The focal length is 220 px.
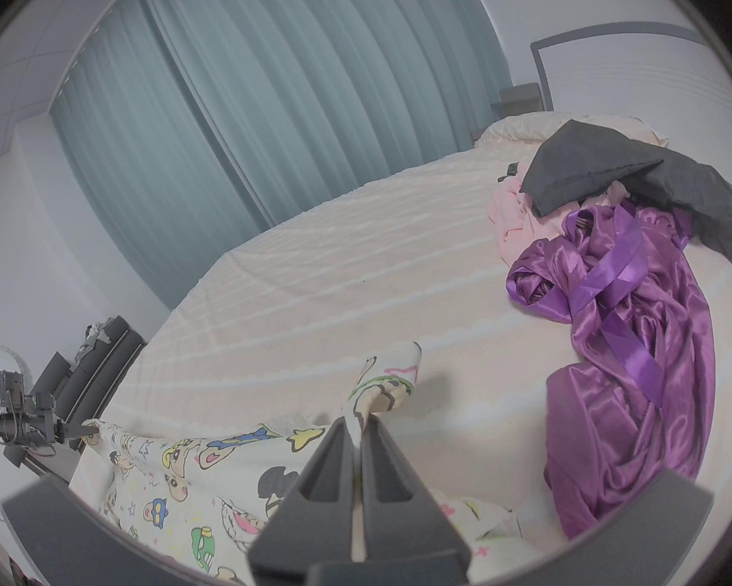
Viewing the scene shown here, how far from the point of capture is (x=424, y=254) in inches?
13.14

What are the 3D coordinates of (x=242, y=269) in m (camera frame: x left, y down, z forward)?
(0.428, -0.086, 0.701)

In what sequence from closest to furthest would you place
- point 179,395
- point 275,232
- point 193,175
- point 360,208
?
point 179,395 < point 360,208 < point 275,232 < point 193,175

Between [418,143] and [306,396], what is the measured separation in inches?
52.36

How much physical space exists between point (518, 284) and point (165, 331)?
95.4cm

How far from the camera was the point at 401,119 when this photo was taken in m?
1.01

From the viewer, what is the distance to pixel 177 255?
1.45 meters

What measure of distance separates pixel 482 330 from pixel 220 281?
32.36 inches

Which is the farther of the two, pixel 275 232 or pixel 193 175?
pixel 193 175

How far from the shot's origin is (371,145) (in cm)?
109.3

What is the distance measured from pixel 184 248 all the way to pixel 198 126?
926 millimetres

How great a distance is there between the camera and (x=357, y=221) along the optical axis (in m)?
0.58

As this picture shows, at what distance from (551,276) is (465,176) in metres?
0.51

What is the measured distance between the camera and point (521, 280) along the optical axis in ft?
0.62

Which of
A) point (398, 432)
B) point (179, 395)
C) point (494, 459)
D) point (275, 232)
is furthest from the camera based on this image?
point (275, 232)

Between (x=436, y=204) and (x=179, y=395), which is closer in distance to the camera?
(x=179, y=395)

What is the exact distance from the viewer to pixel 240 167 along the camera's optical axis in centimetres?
112.1

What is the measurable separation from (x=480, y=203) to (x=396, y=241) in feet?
0.62

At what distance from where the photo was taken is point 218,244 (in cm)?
141.1

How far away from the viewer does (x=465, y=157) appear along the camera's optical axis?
74.7 cm

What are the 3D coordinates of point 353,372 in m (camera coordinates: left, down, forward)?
(0.012, 0.081, 0.216)

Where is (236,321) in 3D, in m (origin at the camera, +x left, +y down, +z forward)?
(0.266, 0.058, 0.409)

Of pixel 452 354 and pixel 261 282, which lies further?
pixel 261 282
